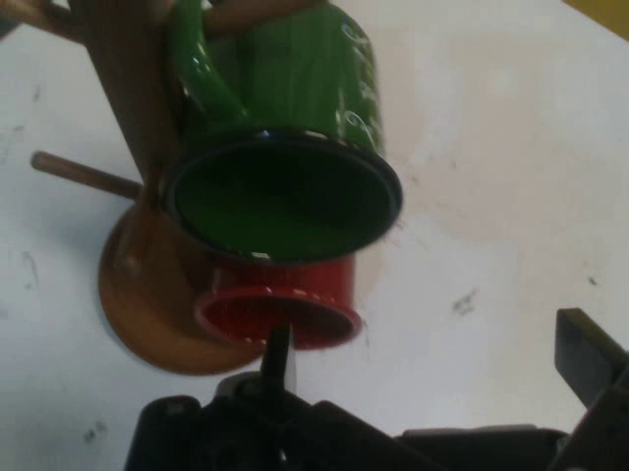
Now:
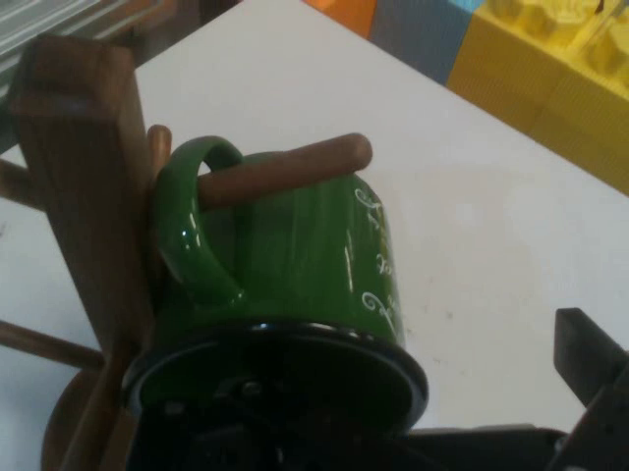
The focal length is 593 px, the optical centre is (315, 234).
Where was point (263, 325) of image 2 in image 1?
[265, 132]
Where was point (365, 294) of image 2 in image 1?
[347, 112]
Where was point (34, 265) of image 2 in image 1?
[71, 123]
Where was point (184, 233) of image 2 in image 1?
[195, 58]
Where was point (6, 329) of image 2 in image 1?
[58, 162]
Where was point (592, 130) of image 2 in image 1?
out of view
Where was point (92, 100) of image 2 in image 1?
out of view
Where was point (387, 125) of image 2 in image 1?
out of view
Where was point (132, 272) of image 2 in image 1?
[158, 97]
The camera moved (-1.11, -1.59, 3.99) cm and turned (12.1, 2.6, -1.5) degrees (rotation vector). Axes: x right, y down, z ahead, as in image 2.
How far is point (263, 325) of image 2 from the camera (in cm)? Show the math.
Match in image 1: (265, 132)
Lens distortion: small
With the camera's turn undone = (265, 132) rotated by (-12.1, -2.6, 1.5) degrees = (240, 256)
Disparity in y = 256 - 325 = -69 px
Pixels from centre = 256 - 234 = 22 px
Depth = (focal length × move down - pixels from centre × move ahead) / disparity = (593 × (-1.59) - 22 × 3.99) / (-69) = (-942.87 - 87.78) / (-69) = -1030.65 / (-69) = 14.9 cm
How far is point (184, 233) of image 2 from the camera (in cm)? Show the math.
Match in image 1: (195, 58)
Lens distortion: small
With the camera's turn undone = (195, 58) rotated by (-12.1, -2.6, 1.5) degrees = (175, 184)
Disparity in y = 184 - 233 = -49 px
Pixels from centre = 184 - 234 = -50 px
Depth = (focal length × move down - pixels from centre × move ahead) / disparity = (593 × (-1.59) - (-50) × 3.99) / (-49) = (-942.87 - (-199.5)) / (-49) = -743.37 / (-49) = 15.2 cm
